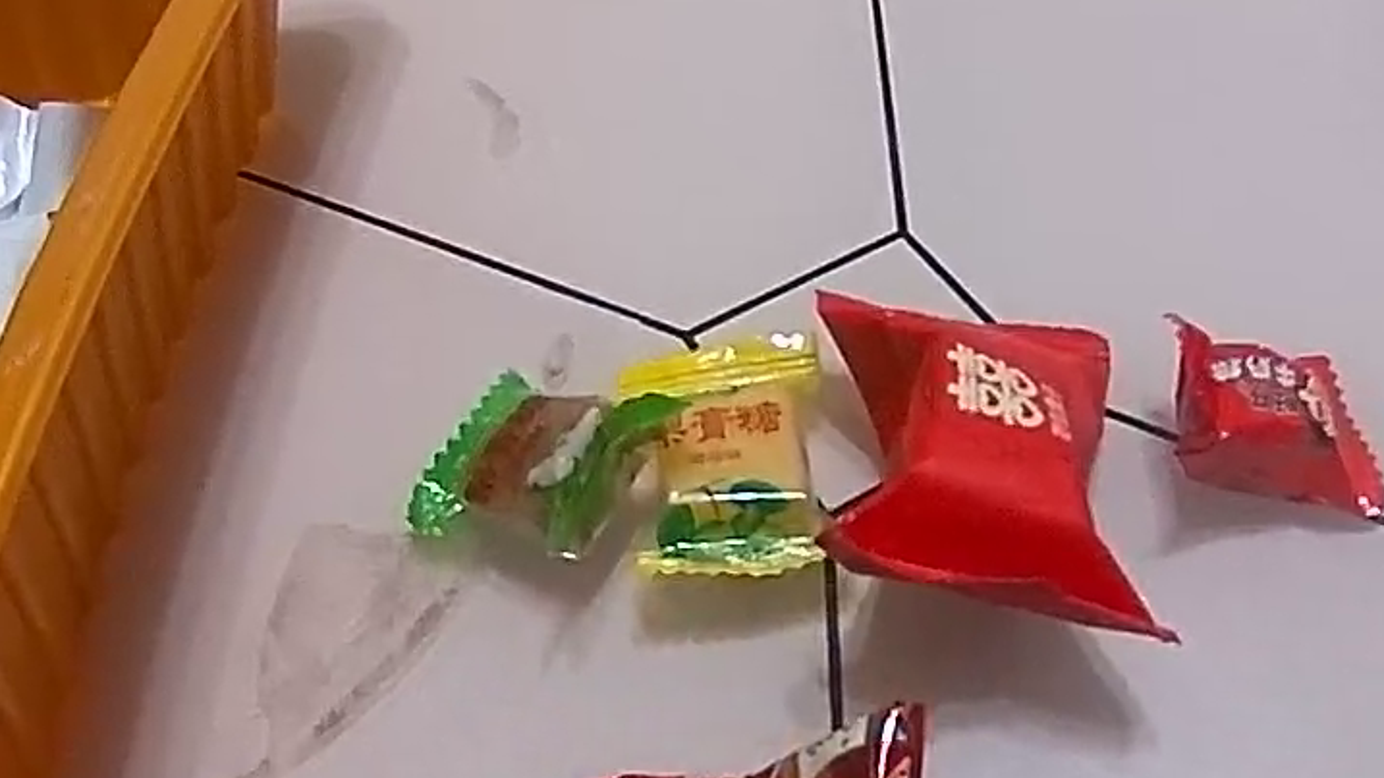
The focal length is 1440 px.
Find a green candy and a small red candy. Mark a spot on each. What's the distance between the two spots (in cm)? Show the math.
Green candy: pixel (516, 464), depth ≈ 20.8 cm
Small red candy: pixel (1269, 417), depth ≈ 20.3 cm
Gap across the image ≈ 11.1 cm
Depth gap = 20.8 − 20.3 = 0.5 cm
Straight-line distance = √(gap across the image² + depth gap²) = √(11.1² + 0.5²) = 11.1 cm
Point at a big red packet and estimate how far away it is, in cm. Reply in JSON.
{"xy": [981, 475], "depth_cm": 18.5}
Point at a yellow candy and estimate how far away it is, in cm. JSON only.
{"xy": [720, 485], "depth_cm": 20.8}
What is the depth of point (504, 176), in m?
0.272
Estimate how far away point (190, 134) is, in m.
0.224
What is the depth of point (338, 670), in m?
0.210
